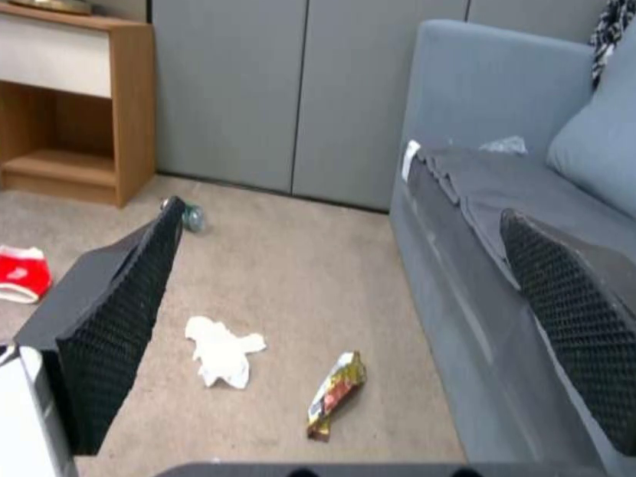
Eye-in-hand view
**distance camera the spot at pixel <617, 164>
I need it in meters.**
0.800 m

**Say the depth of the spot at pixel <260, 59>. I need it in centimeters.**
131.7 cm

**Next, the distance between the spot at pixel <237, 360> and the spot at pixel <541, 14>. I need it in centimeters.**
129.1 cm

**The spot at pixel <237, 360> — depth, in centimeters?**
70.4 cm

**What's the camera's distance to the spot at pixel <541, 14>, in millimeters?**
1246 mm

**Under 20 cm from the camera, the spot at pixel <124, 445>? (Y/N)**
N

